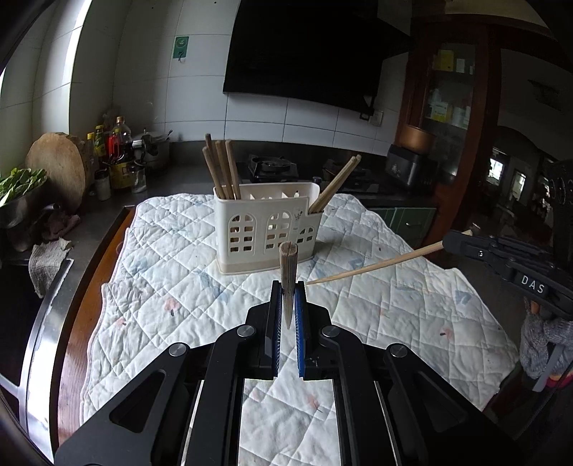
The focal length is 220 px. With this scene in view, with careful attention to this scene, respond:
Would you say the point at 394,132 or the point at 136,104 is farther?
the point at 394,132

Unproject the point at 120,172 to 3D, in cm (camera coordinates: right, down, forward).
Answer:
(-62.5, -21.9, 62.3)

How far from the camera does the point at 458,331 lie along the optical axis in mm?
291

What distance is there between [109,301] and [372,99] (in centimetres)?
151.2

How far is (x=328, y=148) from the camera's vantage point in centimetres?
127.5

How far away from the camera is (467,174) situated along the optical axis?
0.911 m

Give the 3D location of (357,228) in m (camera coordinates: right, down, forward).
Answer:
(0.192, -0.008, 0.596)

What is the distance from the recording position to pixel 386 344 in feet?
0.924

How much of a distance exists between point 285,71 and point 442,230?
126.8 centimetres

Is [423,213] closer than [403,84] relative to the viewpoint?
Yes

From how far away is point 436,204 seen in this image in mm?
1113

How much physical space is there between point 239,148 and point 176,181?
0.437 meters

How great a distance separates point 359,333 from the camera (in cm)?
30.0

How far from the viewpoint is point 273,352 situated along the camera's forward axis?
0.222ft

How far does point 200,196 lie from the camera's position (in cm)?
64.0

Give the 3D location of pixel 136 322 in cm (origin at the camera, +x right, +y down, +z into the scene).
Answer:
(-22.7, 13.6, 25.1)

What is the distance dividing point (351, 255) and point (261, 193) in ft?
0.791

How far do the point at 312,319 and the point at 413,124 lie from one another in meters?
1.637

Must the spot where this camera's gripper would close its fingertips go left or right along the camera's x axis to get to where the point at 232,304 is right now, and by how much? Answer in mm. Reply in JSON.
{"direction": "left", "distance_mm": 87}

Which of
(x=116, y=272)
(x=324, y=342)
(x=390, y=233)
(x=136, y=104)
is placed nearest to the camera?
(x=324, y=342)

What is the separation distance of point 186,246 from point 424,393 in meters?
0.466

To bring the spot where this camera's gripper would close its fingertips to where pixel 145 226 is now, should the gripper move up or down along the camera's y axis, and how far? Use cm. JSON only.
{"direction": "up", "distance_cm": 4.8}

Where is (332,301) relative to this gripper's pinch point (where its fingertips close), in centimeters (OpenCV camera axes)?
(7.4, 8.3, 22.4)

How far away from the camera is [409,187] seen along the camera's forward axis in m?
1.086

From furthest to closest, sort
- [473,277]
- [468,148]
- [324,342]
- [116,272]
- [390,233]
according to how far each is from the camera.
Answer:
[473,277], [468,148], [390,233], [116,272], [324,342]

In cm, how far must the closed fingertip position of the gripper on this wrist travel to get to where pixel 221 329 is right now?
20.2

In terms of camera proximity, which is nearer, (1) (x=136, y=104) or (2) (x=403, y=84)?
(1) (x=136, y=104)
